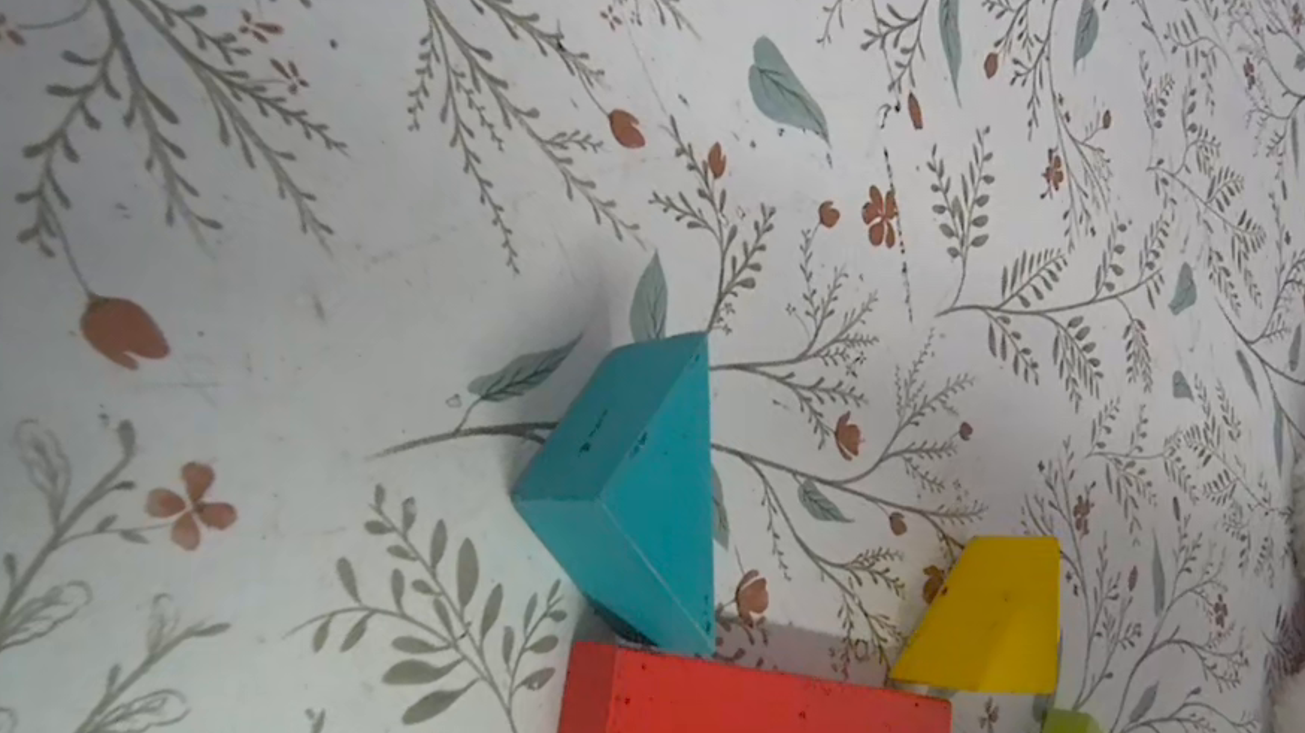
Question: will need to grip the teal triangle, how wide is it
Use cm. Answer in a sentence.
Answer: The real-world width of the teal triangle is close to 3.8 centimetres.

Question: What's the depth of the teal triangle in this frame? Use cm. Answer in a sentence.
Answer: The picture puts the teal triangle at a depth of 17.6 centimetres.

